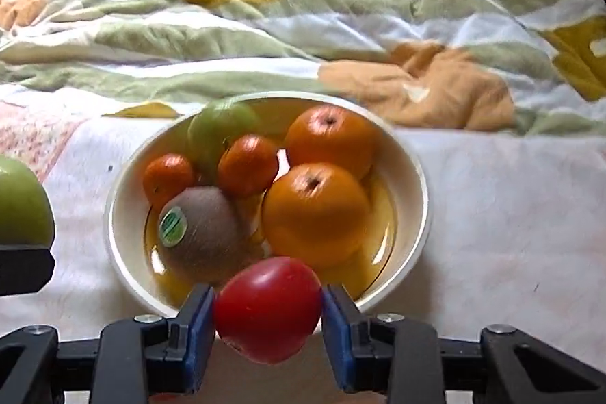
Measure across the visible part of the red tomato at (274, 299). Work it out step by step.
Actual size ≈ 3.0 cm
Opposite edges: (238, 350), (302, 263)
Apparent size = sqrt((302 - 238)^2 + (350 - 263)^2) = 108 px
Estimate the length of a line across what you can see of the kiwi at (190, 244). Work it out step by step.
Actual size ≈ 5.1 cm
Opposite edges: (162, 262), (239, 216)
Apparent size = sqrt((239 - 162)^2 + (262 - 216)^2) = 90 px
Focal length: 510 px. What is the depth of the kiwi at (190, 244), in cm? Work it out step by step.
Depth = focal length * actual size / apparent size = 510 * 5.1 / 90 = 28.9 cm
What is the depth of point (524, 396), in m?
0.07
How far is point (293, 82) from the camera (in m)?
0.72
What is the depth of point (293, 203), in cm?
27.6
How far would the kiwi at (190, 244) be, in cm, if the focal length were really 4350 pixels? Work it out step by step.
Depth = focal length * actual size / apparent size = 4350 * 5.1 / 90 = 246.5 cm
